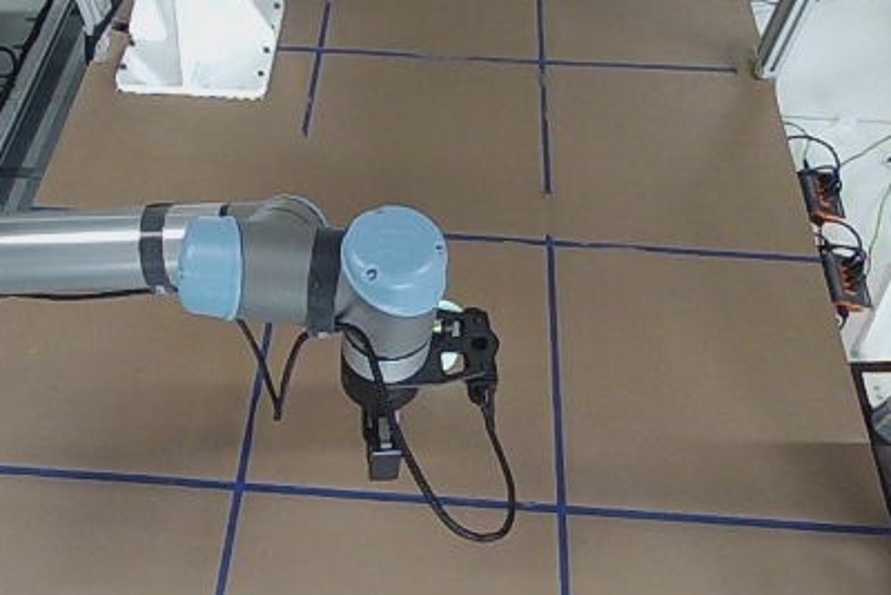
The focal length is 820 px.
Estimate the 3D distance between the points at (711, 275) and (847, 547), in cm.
40.1
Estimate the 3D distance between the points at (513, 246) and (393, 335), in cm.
65.2
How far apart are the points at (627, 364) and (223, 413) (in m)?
0.545
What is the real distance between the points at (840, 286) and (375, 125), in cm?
78.0
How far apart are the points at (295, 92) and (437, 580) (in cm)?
83.7
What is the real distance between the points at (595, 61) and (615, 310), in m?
0.525
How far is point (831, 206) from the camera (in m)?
1.378
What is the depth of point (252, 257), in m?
0.589
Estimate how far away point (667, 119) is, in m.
1.395
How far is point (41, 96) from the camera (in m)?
2.559
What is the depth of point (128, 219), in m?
0.724
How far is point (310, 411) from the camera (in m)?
1.081
